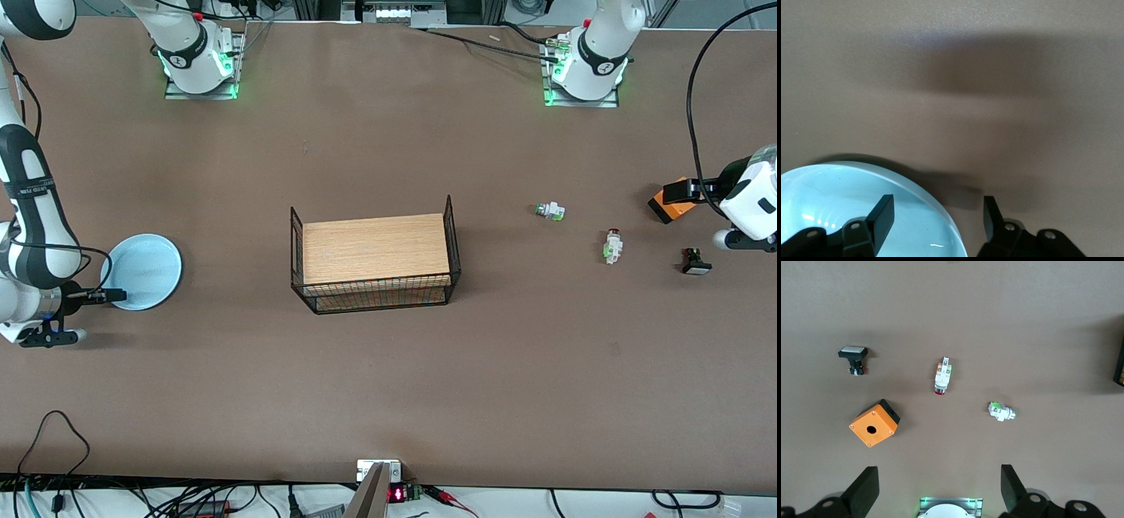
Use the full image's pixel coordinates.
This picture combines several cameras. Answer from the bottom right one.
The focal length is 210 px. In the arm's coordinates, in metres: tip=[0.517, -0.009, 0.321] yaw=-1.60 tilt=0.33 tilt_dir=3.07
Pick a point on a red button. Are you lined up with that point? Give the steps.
Red button: pixel (942, 376)
Where the gripper would land: (950, 359)
Gap right in the picture ≈ -0.018 m
Gap up in the picture ≈ -0.027 m
Picture right, in the arm's axes = (cos(yaw), sin(yaw)) = (cos(-1.60), sin(-1.60)) = (-0.029, -1.000)
Picture up, in the arm's axes = (-sin(yaw), cos(yaw)) = (1.000, -0.029)
Move = gap right * picture right + gap up * picture up = -0.018 * (-0.029, -1.000) + (-0.027) * (1.000, -0.029) = (-0.026, 0.019) m
Target = tip + move = (0.517, -0.009) + (-0.026, 0.019) = (0.491, 0.010) m
Distance to move = sqrt((-0.026)^2 + 0.019^2) = 0.032 m
Lined up (within 0.02 m)? 0.032 >= 0.02, so no
